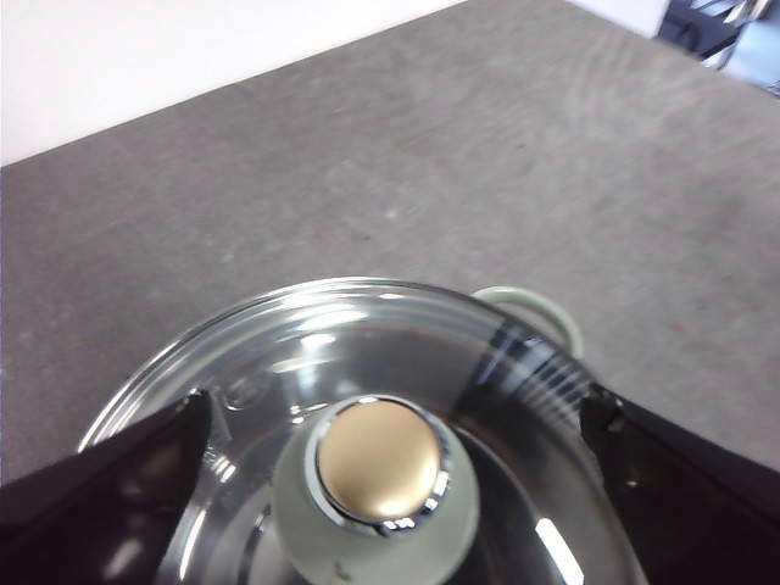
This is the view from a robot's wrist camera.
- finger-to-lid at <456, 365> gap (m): 0.16
